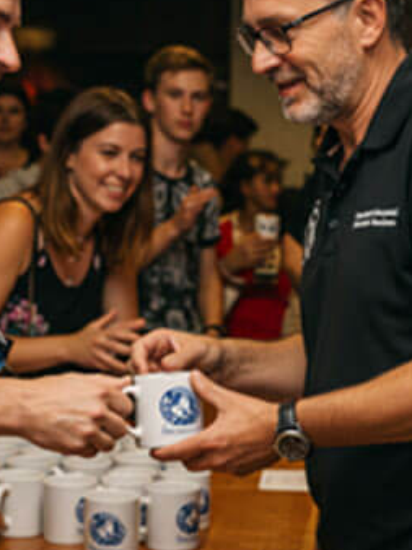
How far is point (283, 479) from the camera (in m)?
2.613
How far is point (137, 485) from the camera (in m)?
2.188
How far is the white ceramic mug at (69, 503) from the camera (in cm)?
207.8
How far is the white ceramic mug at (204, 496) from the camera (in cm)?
222.7
